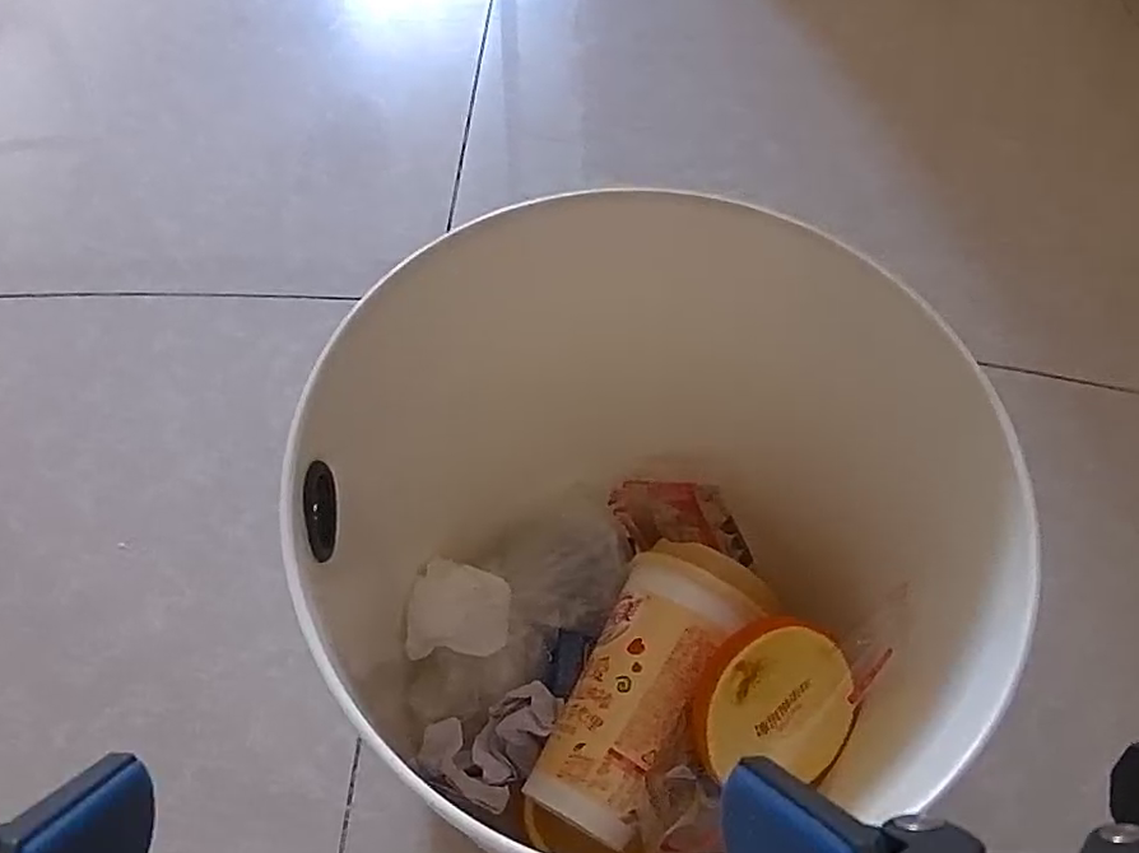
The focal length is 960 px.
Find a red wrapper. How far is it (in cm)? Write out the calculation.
Position in the image: (684, 516)
Edges: (611, 512), (737, 526)
Apparent size = sqrt((737 - 611)^2 + (526 - 512)^2) = 127 px
True size ≈ 6.3 cm
Distance from the camera = focal length * true size / apparent size = 960 * 6.3 / 127 = 47.6 cm
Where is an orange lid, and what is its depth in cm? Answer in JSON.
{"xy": [785, 698], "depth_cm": 35.5}
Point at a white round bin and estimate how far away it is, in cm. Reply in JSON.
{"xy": [705, 348], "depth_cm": 37.5}
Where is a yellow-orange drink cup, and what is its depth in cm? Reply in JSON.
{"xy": [630, 693], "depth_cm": 40.3}
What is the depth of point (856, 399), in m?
0.334
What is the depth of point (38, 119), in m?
0.785
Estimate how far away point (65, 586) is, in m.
0.576
